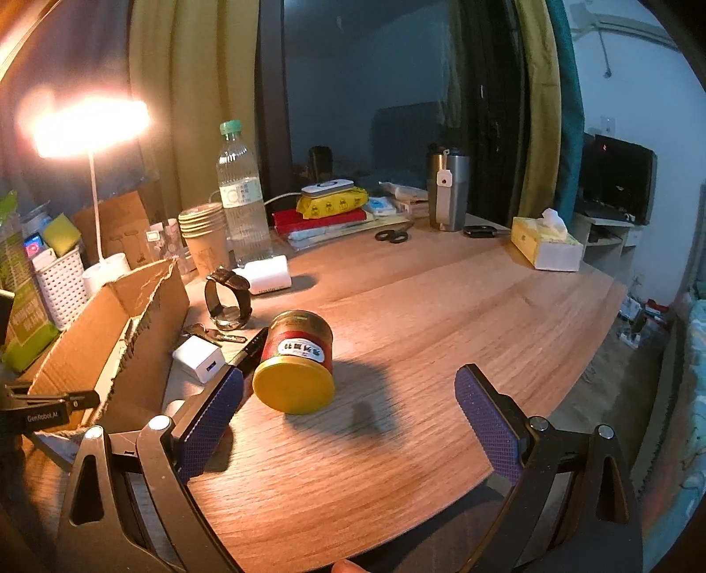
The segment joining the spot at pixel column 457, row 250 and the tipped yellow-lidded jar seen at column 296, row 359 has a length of 35 cm.
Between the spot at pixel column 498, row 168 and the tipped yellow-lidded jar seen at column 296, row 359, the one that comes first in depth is the tipped yellow-lidded jar seen at column 296, row 359.
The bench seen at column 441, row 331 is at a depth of 26 cm.
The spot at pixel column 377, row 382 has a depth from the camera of 21 cm.
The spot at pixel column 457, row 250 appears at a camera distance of 42 cm.
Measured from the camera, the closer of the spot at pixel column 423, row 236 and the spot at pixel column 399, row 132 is the spot at pixel column 423, row 236.
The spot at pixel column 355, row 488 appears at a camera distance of 13 cm.
